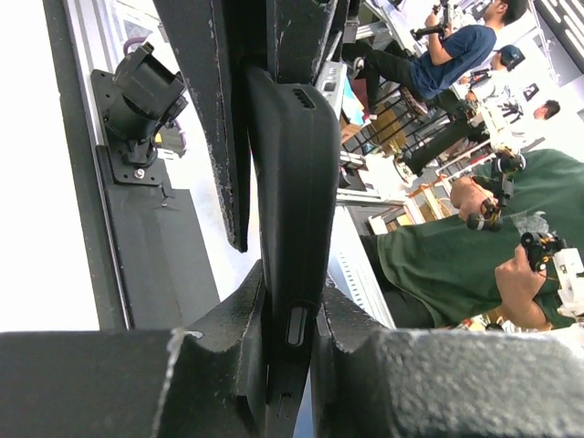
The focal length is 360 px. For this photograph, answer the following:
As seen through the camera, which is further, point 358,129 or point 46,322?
point 358,129

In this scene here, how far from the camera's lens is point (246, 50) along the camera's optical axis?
100mm

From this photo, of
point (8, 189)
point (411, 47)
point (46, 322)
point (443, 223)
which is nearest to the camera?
point (46, 322)

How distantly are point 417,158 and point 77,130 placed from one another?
86.6 cm

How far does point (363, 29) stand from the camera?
3069 mm

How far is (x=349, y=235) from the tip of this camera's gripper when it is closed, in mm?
744

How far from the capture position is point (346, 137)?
2.941 metres

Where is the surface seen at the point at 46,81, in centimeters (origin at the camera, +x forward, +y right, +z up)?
(48.2, -33.8, 19.5)

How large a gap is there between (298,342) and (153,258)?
431mm

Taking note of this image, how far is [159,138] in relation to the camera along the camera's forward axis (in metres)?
0.575

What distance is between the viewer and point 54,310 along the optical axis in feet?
1.224

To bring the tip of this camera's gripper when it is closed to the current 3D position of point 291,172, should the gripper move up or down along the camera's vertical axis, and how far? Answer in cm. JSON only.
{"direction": "up", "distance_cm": 2.7}

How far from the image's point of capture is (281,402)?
0.102 meters

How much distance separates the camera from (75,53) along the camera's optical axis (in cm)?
54.0

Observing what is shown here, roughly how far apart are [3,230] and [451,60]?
3.076 metres

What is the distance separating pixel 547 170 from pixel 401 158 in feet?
1.304

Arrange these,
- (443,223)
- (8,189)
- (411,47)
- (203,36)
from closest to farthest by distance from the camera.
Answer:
(203,36) < (8,189) < (443,223) < (411,47)

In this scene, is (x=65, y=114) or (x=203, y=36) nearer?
(x=203, y=36)

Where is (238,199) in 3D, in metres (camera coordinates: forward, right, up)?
(0.114, -0.018, 0.008)

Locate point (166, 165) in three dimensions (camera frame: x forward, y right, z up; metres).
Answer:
(0.565, -0.202, 0.094)

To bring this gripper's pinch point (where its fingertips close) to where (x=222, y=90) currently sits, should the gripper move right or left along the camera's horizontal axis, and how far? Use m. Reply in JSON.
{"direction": "left", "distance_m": 0.018}

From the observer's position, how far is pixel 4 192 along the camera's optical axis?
388 mm

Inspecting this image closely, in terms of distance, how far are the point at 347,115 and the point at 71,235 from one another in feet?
8.357

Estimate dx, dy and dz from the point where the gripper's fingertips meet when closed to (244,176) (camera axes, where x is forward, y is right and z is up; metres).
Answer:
(-0.035, -0.014, 0.032)

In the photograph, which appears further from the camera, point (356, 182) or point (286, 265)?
point (356, 182)

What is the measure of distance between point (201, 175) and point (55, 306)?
0.305 metres

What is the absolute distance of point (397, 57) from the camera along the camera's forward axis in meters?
3.012
